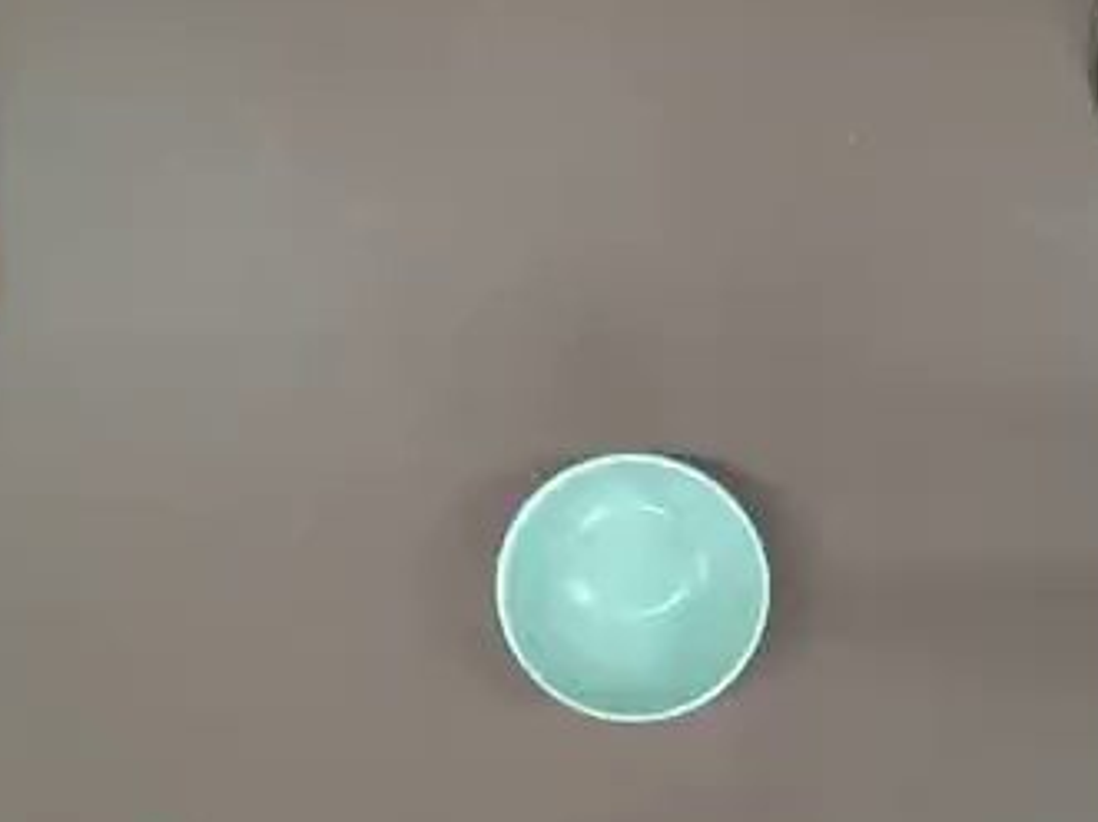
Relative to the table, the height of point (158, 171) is 0.0cm.
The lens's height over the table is 61.4cm.
